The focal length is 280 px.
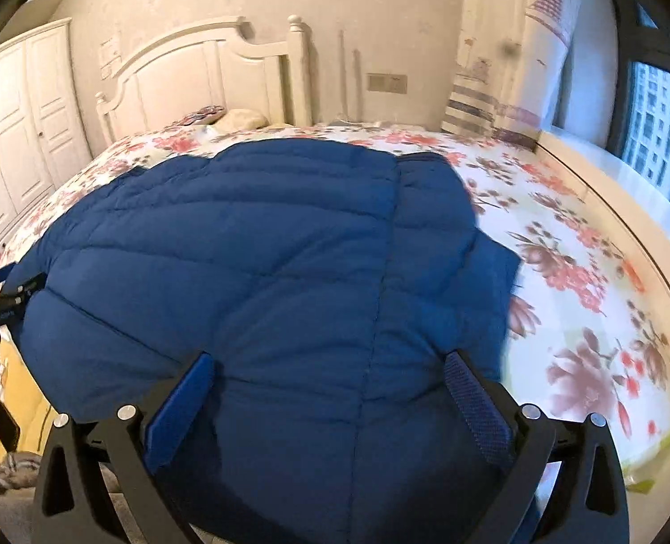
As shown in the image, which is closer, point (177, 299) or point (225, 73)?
point (177, 299)

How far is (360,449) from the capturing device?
3.56 inches

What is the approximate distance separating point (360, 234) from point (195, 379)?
4.10 inches

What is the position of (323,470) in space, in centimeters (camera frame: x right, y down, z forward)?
(-0.4, 7.4, 8.4)

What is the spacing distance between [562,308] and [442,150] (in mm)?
336

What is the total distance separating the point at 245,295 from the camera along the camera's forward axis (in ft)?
0.410

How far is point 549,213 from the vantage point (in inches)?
10.99

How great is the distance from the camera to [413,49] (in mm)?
872

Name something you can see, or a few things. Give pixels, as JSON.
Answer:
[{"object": "floral cover", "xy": [588, 296]}]

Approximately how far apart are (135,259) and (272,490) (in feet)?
0.480

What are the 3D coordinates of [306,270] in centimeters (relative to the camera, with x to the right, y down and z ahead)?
(-1.4, -0.1, 13.2)

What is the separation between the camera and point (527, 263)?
20.8 centimetres

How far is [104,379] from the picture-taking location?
9.4 centimetres

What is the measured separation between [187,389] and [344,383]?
0.197 feet

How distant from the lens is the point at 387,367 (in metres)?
0.108

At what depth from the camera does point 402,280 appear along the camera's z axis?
128 mm

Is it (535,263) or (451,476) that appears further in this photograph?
(535,263)

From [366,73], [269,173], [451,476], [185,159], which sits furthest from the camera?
[366,73]
